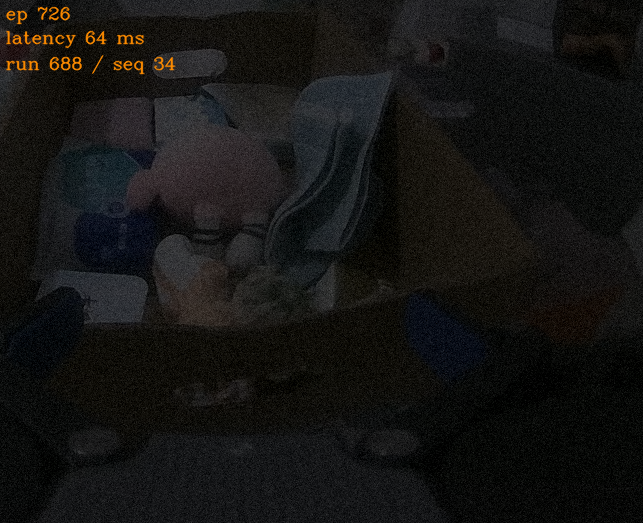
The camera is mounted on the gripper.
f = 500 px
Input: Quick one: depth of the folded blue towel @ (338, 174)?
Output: 35.3 cm
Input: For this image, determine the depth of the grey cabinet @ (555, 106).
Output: 103.1 cm
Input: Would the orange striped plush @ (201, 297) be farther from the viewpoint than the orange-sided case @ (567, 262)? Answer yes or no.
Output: No
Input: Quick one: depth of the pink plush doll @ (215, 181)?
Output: 35.0 cm
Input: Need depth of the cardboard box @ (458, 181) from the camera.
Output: 29.6 cm
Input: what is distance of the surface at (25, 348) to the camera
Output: 8.8 cm
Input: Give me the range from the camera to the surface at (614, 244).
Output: 116.4 cm
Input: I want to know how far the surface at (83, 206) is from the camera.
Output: 33.4 cm
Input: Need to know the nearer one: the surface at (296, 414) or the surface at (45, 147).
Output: The surface at (296, 414)
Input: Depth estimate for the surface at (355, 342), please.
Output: 23.4 cm
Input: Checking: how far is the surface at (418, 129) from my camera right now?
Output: 33.5 cm
